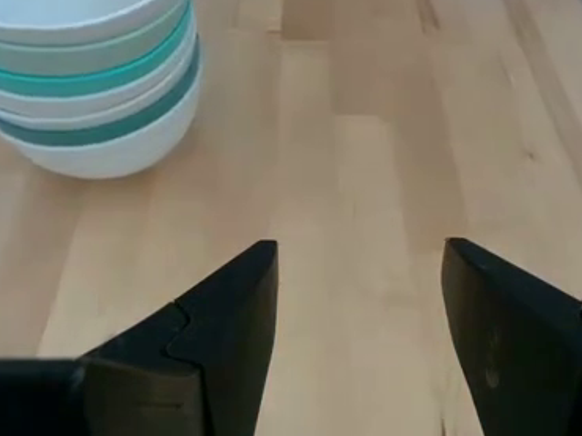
(1) Next target the teal bowl located at (32,85): what gripper-frame move gets the fingertips there? Answer in inches.
Solution: 6.3 to the left, then 0.3 up, then 6.7 forward
